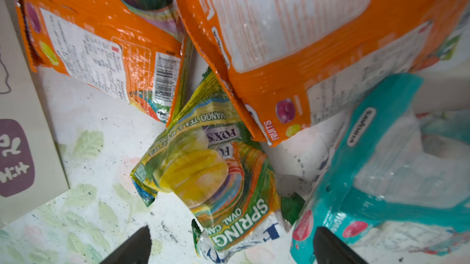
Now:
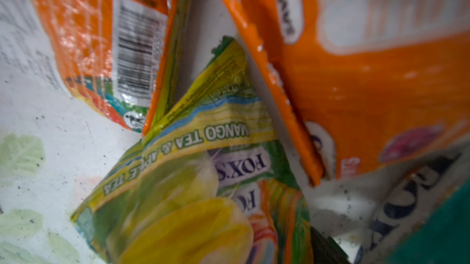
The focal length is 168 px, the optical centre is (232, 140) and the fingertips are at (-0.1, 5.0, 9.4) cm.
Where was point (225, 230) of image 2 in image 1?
[212, 164]
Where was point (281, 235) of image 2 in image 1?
[248, 173]
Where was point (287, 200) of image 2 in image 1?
[254, 155]
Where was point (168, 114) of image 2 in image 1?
[181, 112]
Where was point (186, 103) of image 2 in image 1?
[190, 105]
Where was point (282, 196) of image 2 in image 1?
[248, 152]
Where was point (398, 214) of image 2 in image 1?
[322, 166]
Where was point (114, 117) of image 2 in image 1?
[151, 113]
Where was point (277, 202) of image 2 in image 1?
[244, 155]
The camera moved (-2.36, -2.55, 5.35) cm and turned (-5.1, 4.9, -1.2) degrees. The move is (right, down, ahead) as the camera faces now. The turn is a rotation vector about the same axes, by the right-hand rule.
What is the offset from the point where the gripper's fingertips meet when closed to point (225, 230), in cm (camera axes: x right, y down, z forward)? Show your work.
Match in image 1: (212, 164)
Lens distortion: small
Without the rotation = (212, 164) rotated by (5.1, -4.9, 1.2) degrees = (197, 149)
Shift in y = 149 − 230 = -81 px
Pixels from centre = 149 − 140 = 9 px
Depth = (focal length × move down − pixels from centre × move ahead) ÷ shift = (168 × (-2.55) − 9 × 5.35) ÷ (-81) = (-428.4 − 48.15) ÷ (-81) = -476.55 ÷ (-81) = 5.9 cm
Right of the camera ≈ -0.2 cm
Down from the camera ≈ 2.9 cm
Offset = (right, down, depth) − fingertips = (-0.2, 2.9, 5.9) − (-0.1, 5.0, 9.4) = (-0.1, -2.1, -3.5) cm
Would closing now pinch that exact spot? no
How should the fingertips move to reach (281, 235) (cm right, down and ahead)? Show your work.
Match in image 1: (248, 173)
Lens distortion: small
Without the rotation = (248, 173) rotated by (5.1, -4.9, 1.2) degrees = (233, 158)
Shift in y = 158 − 235 = -77 px
Pixels from centre = 158 − 140 = 18 px
Depth = (focal length × move down − pixels from centre × move ahead) ÷ shift = (168 × (-2.55) − 18 × 5.35) ÷ (-77) = (-428.4 − 96.3) ÷ (-77) = -524.7 ÷ (-77) = 6.8 cm
Right of the camera ≈ 2.0 cm
Down from the camera ≈ 3.6 cm
Offset = (right, down, depth) − fingertips = (2.0, 3.6, 6.8) − (-0.1, 5.0, 9.4) = (2.1, -1.4, -2.6) cm
Would closing now pinch that exact spot? no
